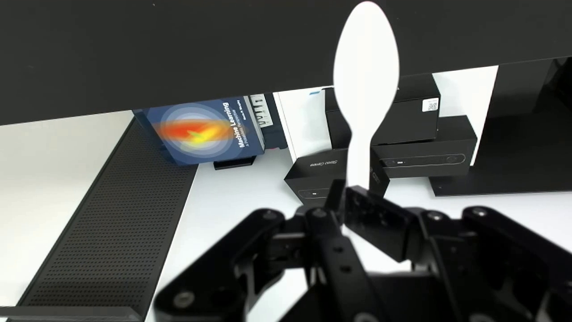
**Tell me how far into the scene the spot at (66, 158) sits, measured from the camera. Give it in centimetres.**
106.8 centimetres

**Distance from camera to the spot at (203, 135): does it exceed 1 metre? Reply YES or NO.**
NO

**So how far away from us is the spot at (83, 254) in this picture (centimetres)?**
80.2 centimetres

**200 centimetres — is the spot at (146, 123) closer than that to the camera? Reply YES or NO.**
YES

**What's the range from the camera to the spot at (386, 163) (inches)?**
27.2 inches

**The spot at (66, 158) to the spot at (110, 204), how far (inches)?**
12.5 inches

